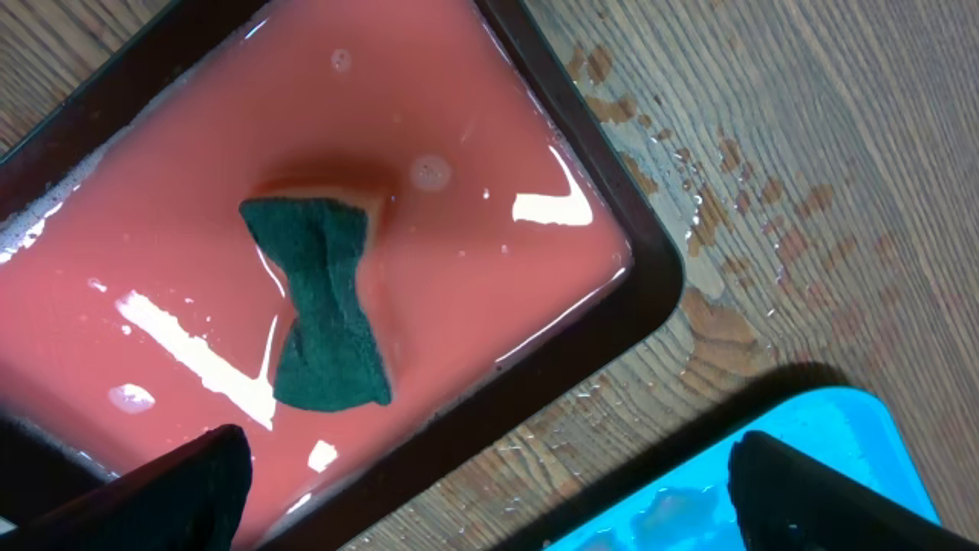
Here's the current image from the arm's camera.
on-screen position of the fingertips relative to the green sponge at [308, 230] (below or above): below
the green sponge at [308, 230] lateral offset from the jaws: 6.5 centimeters left
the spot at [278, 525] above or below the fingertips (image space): below
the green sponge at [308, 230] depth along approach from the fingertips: 9.7 centimeters
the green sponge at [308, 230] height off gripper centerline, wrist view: 0.9 centimeters up
